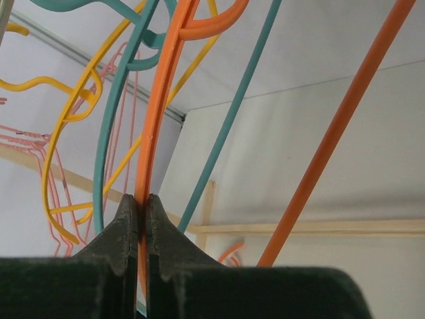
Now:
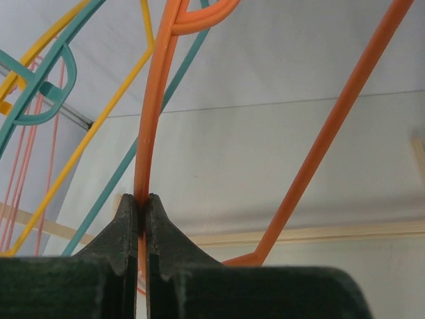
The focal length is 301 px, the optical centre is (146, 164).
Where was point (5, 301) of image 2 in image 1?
on the gripper
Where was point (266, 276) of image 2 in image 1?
on the gripper
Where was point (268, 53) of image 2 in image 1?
[366, 12]
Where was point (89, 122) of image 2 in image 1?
[183, 115]
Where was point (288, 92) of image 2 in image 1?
[401, 56]
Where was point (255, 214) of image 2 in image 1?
[357, 199]
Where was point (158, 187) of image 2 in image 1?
[247, 173]
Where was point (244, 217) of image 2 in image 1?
[342, 202]
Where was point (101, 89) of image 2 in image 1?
[188, 81]
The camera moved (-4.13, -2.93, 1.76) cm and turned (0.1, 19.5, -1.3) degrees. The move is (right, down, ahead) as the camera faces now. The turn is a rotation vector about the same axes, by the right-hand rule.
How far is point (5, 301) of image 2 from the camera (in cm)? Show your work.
Same point in image 1: it moves with the camera, so can't triangulate
Depth by eye ≈ 3.1 cm
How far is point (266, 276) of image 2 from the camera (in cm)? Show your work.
Same point in image 1: it moves with the camera, so can't triangulate
Depth by eye ≈ 3.3 cm
